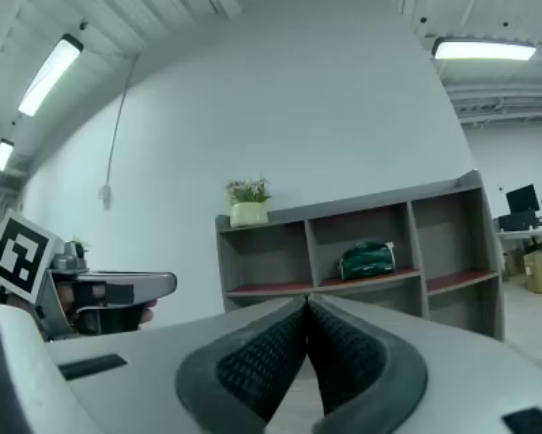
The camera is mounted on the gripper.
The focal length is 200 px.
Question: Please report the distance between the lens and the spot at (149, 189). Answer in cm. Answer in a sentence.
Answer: The estimated depth of the spot at (149, 189) from the camera is 106.3 centimetres.

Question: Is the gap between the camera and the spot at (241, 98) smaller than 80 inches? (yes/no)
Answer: Yes.

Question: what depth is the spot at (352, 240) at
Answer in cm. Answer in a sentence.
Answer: The estimated depth of the spot at (352, 240) from the camera is 67.4 centimetres.

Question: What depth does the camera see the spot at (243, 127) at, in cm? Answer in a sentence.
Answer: From the viewpoint of this photo, the spot at (243, 127) is 89.5 centimetres away.

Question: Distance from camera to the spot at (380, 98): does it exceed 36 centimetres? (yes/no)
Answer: Yes.

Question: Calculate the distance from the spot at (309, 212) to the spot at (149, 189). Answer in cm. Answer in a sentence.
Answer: The Euclidean distance from the spot at (309, 212) to the spot at (149, 189) measures 87.4 centimetres.

